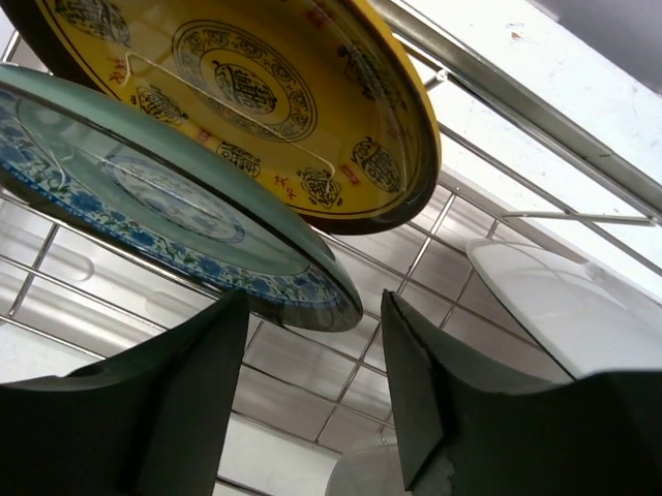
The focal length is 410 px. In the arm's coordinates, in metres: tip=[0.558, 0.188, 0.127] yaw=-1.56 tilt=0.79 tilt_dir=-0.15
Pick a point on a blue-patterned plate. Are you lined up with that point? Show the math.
Blue-patterned plate: at (176, 223)
Spot straight below the gripper: (310, 292)
Offset right in the picture ≈ -0.054 m
Offset up in the picture ≈ 0.027 m
Picture right, in the arm's axes = (cos(yaw), sin(yaw)) = (cos(-1.56), sin(-1.56)) = (0.011, -1.000)
Picture up, in the arm's axes = (-sin(yaw), cos(yaw)) = (1.000, 0.011)
Move = offset right × picture right + offset up × picture up = -0.054 × (0.011, -1.000) + 0.027 × (1.000, 0.011) = (0.026, 0.054) m
Target = tip + move = (0.558, 0.188) + (0.026, 0.054) = (0.584, 0.242) m
Length of the move = √(0.026² + 0.054²) = 0.060 m
Lined up (within 0.02 m)? 0.060 ≥ 0.02, so no
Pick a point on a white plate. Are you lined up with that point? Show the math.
White plate: at (560, 305)
Spot straight below the gripper: (310, 292)
Offset right in the picture ≈ 0.072 m
Offset up in the picture ≈ 0.004 m
Picture right, in the arm's axes = (cos(yaw), sin(yaw)) = (cos(-1.56), sin(-1.56)) = (0.011, -1.000)
Picture up, in the arm's axes = (-sin(yaw), cos(yaw)) = (1.000, 0.011)
Move = offset right × picture right + offset up × picture up = 0.072 × (0.011, -1.000) + 0.004 × (1.000, 0.011) = (0.005, -0.072) m
Target = tip + move = (0.558, 0.188) + (0.005, -0.072) = (0.563, 0.116) m
Length of the move = √(0.005² + (-0.072)²) = 0.072 m
Lined up (within 0.02 m)? 0.072 ≥ 0.02, so no
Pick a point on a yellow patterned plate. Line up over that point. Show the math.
Yellow patterned plate: at (258, 98)
Spot straight below the gripper: (310, 292)
Offset right in the picture ≈ -0.019 m
Offset up in the picture ≈ 0.072 m
Picture right, in the arm's axes = (cos(yaw), sin(yaw)) = (cos(-1.56), sin(-1.56)) = (0.011, -1.000)
Picture up, in the arm's axes = (-sin(yaw), cos(yaw)) = (1.000, 0.011)
Move = offset right × picture right + offset up × picture up = -0.019 × (0.011, -1.000) + 0.072 × (1.000, 0.011) = (0.072, 0.020) m
Target = tip + move = (0.558, 0.188) + (0.072, 0.020) = (0.630, 0.208) m
Length of the move = √(0.072² + 0.020²) = 0.075 m
Already lined up (within 0.02 m)? 0.075 ≥ 0.02, so no
